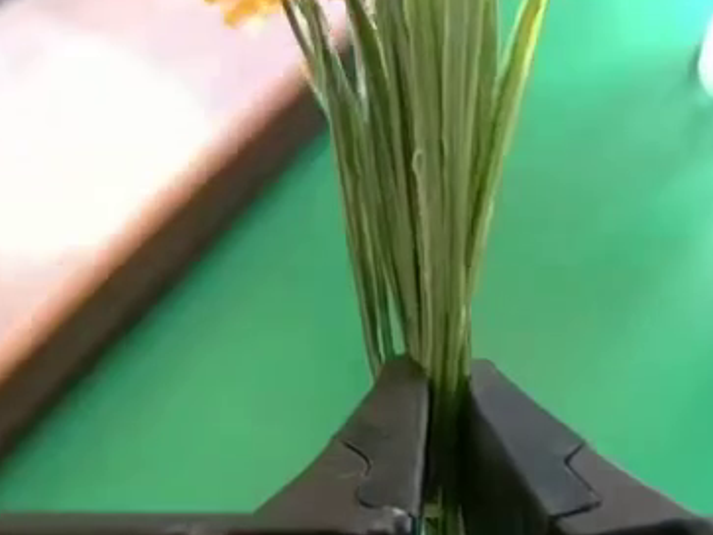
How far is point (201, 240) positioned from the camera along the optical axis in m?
0.253

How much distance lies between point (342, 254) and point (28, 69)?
1.341 m

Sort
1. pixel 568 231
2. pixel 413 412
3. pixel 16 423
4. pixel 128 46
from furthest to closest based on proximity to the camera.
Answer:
pixel 128 46, pixel 568 231, pixel 16 423, pixel 413 412

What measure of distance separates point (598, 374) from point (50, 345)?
201 mm

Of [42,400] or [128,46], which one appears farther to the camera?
[128,46]

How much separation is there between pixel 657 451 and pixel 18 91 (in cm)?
141.6

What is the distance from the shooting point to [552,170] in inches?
11.24

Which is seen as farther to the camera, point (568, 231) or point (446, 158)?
point (568, 231)

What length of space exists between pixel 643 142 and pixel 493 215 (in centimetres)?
8.7

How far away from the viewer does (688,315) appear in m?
0.254

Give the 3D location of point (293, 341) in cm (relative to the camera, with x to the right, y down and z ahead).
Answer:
(-2.4, 2.8, 24.4)

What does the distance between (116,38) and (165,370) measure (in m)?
1.358

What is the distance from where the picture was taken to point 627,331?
25.0 cm

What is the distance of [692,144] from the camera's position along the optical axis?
0.295 m

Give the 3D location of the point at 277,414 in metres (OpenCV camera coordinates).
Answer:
(-0.028, 0.053, 0.231)

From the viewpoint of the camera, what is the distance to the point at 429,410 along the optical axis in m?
0.086

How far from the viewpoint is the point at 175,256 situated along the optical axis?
0.803ft

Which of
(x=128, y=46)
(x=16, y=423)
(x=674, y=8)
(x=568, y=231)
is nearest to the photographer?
(x=16, y=423)

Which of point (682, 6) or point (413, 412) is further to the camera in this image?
point (682, 6)

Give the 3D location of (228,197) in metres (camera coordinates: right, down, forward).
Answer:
(-0.051, -0.028, 0.258)

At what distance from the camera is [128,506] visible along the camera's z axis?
215mm

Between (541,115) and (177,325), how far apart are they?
0.190 m

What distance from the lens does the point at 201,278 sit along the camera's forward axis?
25.5 cm
